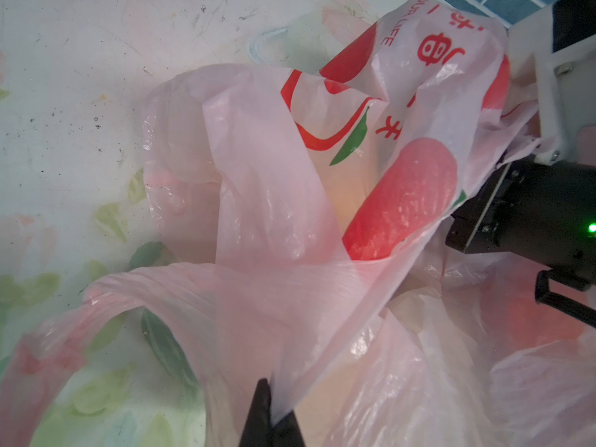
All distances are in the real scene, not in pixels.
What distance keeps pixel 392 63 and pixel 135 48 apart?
0.22 metres

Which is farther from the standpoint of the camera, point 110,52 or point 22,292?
point 110,52

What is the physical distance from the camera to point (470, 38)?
15.0 centimetres

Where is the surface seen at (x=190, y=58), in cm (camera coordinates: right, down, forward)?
(-10.6, -14.9, 24.3)

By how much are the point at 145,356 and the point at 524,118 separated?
0.836 feet

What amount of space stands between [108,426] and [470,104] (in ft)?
0.87

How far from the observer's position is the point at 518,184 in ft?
0.48

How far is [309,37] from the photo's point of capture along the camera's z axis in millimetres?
321

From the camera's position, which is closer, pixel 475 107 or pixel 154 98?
pixel 475 107

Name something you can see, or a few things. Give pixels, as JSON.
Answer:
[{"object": "plastic bag", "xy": [269, 193]}]

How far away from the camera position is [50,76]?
185mm

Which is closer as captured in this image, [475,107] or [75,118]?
[475,107]

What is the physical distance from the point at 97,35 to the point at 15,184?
0.463 feet

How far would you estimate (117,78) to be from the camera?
8.16 inches

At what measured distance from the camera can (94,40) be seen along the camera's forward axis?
0.684 feet

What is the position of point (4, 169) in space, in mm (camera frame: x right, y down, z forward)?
(-205, -36, 155)

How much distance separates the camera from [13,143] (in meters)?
0.16

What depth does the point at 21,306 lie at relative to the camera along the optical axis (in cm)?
13.7
